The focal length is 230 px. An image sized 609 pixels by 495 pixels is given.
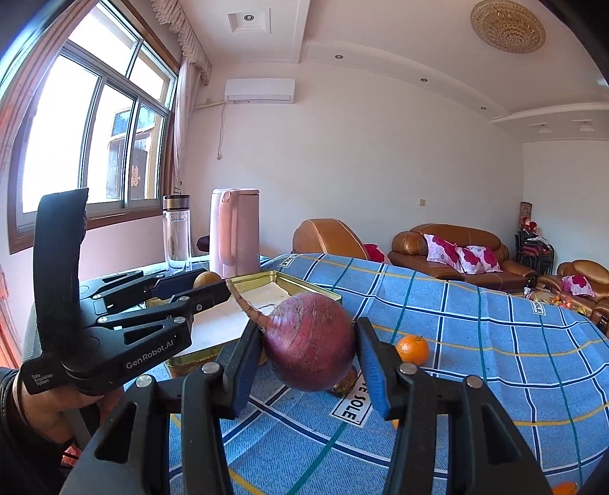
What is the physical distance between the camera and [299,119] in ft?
7.618

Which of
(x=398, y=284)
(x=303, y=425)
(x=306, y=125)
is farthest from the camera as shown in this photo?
(x=306, y=125)

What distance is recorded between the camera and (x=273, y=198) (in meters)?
2.541

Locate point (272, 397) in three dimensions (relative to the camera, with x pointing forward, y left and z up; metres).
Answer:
(0.217, 0.037, -0.144)

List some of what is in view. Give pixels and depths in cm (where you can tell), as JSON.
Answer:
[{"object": "purple-red round root", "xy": [310, 342], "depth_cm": 9.4}, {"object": "tray", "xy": [304, 287]}]

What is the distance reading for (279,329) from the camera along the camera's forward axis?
3.95 inches

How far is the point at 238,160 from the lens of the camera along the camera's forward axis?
238.0cm

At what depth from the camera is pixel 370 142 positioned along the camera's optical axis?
8.103ft

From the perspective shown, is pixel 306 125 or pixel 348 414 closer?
pixel 348 414

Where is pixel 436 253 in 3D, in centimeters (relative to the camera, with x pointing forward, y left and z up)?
(220.6, -135.9, 9.2)

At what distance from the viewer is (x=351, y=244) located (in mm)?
1451

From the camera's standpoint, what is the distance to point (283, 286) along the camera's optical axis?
1.613 ft

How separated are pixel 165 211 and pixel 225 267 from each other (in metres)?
0.196

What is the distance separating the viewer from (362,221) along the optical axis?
270.3 centimetres

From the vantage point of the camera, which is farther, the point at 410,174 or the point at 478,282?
the point at 410,174

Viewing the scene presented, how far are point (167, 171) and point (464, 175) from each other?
377.5 centimetres

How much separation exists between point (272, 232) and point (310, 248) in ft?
3.511

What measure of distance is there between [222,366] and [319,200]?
2632mm
